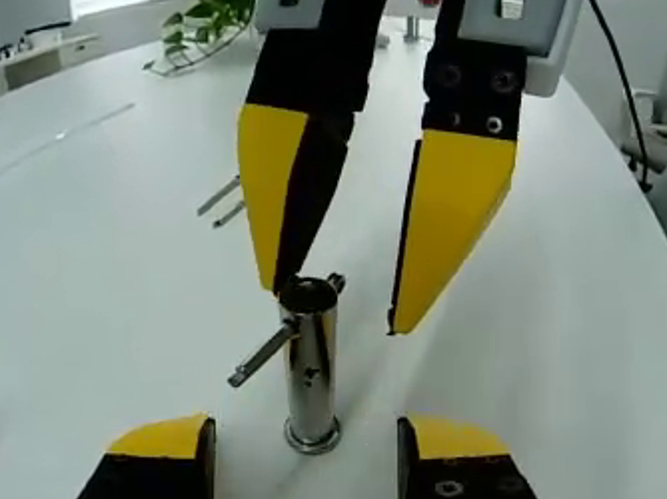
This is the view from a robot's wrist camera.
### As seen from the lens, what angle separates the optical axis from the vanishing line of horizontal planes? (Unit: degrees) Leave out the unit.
35

